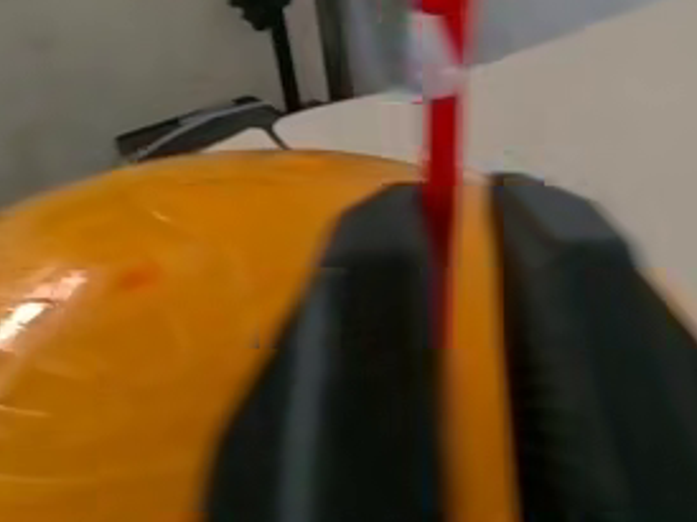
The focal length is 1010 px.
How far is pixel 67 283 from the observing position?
0.543ft

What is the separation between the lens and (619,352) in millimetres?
70

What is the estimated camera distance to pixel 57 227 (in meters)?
0.17

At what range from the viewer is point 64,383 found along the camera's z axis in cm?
15.5

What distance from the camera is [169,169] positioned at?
0.18 meters

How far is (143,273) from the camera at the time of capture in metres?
0.17

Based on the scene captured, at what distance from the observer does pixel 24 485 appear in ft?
0.48

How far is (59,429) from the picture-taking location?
0.494 feet

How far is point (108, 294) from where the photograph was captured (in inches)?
6.50
